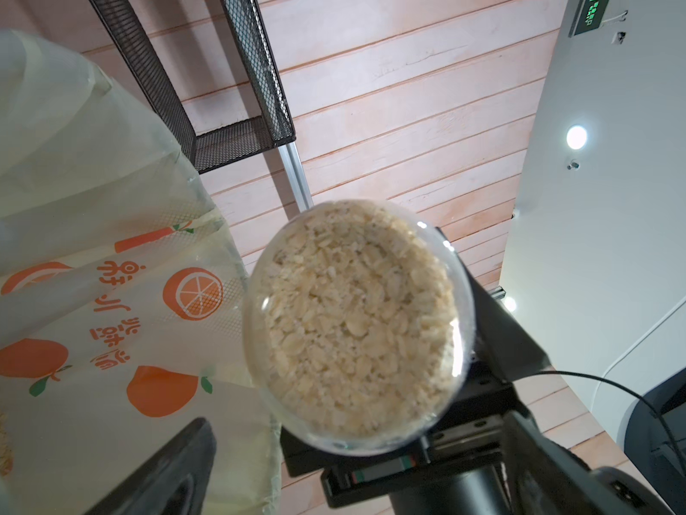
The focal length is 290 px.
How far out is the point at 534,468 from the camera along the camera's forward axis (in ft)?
0.234

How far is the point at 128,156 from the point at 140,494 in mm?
214

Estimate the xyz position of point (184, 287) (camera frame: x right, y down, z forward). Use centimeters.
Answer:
(-15.6, 2.8, 29.4)

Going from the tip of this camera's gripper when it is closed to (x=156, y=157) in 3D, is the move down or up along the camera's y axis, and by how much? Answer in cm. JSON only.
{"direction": "up", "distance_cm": 12.4}

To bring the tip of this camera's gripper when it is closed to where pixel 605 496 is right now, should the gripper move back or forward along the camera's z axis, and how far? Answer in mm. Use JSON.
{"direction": "back", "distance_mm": 37}

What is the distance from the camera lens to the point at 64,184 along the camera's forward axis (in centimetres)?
20.5

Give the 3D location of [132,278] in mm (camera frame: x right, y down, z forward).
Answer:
(-191, 18, 273)

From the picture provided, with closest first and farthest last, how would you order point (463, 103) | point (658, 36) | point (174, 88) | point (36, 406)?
point (36, 406), point (174, 88), point (463, 103), point (658, 36)

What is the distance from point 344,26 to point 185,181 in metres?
0.341

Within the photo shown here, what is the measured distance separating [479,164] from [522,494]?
711mm

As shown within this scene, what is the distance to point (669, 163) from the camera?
1.299 meters

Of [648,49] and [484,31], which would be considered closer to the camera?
[484,31]

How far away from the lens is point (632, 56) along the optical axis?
4.337 ft

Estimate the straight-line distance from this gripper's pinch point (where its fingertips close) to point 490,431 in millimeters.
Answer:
63

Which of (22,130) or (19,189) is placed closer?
(22,130)

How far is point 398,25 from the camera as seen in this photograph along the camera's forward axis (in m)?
0.453

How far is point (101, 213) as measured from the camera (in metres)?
0.236

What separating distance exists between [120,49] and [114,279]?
18.6 cm

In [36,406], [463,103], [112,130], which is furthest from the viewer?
[463,103]

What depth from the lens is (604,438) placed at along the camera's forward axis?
0.710m

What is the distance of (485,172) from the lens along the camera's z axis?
69.6cm

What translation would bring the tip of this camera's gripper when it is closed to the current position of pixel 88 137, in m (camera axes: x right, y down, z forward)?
(-0.159, -0.120, 0.091)

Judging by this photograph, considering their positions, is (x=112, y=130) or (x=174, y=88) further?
(x=174, y=88)

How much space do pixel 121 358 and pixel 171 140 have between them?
0.187 metres

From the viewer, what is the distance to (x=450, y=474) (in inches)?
4.12

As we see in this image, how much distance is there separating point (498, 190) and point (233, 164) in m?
0.648

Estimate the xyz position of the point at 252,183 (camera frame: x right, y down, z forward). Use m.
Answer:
(-0.163, -0.124, 0.534)
